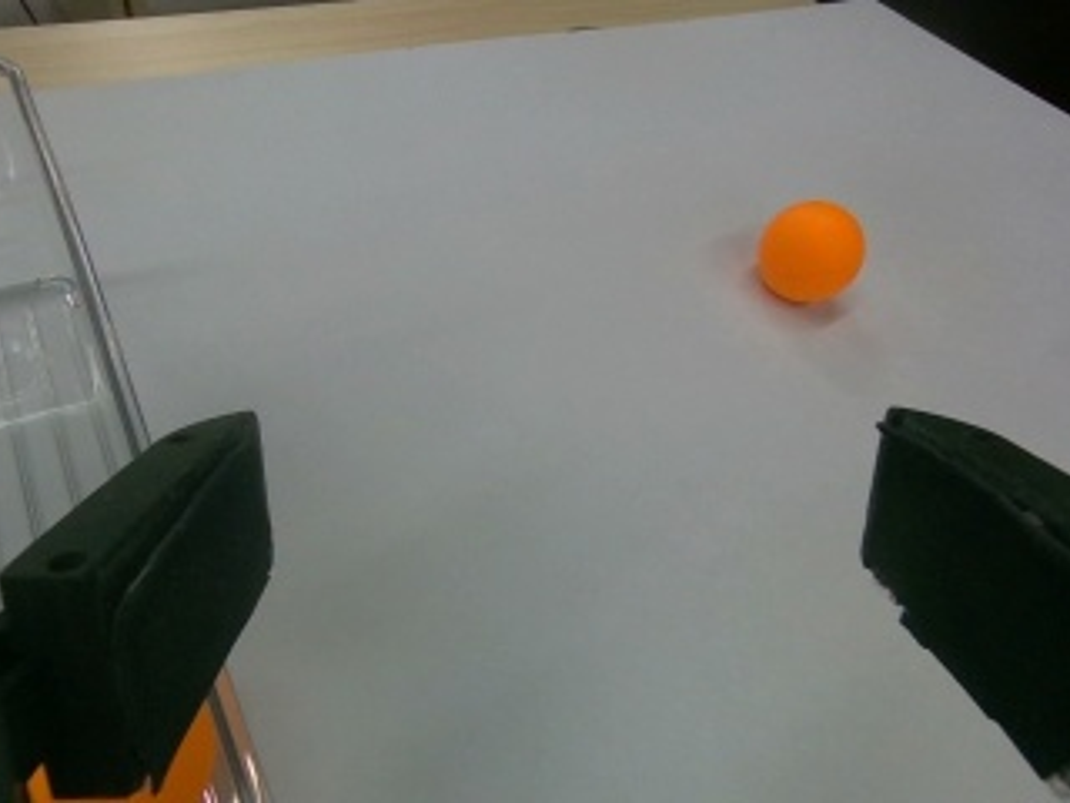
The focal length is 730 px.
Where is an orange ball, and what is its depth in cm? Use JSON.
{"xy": [810, 242], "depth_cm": 27.2}
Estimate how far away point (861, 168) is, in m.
0.380
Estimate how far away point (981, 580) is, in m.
0.061
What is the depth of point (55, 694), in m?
0.061
